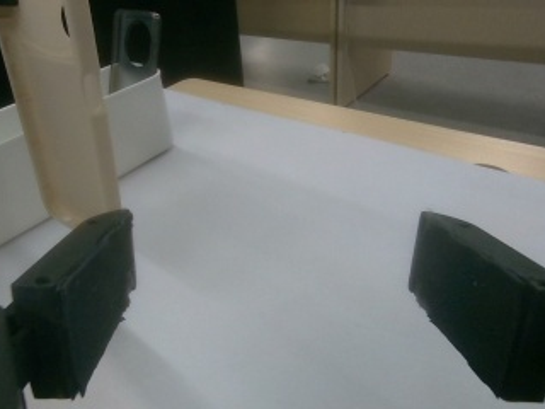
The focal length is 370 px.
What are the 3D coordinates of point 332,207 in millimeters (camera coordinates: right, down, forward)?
(54, 2, 346)

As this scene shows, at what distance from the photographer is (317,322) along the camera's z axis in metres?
0.25

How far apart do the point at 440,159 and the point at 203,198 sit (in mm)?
243

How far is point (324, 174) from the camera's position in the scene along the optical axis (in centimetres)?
38.6

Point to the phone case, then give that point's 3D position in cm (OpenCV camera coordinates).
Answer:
(53, 109), at (-13.0, -5.6, 20.8)

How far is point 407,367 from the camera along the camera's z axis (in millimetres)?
227

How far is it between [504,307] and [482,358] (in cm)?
1.3

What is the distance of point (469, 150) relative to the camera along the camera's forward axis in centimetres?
43.8

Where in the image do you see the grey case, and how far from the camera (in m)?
[135,46], 0.428 m

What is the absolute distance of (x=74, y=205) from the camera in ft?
0.79

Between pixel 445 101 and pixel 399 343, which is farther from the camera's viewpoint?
pixel 445 101

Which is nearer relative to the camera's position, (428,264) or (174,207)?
(428,264)

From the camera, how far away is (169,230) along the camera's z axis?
13.32 inches

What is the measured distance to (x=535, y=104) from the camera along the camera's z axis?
185.4 cm

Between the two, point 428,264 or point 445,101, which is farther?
point 445,101

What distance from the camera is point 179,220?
34.9 cm

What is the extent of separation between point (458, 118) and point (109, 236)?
2015 millimetres

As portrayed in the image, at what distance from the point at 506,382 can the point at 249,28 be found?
2.17 meters

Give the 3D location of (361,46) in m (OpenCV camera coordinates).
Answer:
(0.451, -0.805, 1.930)
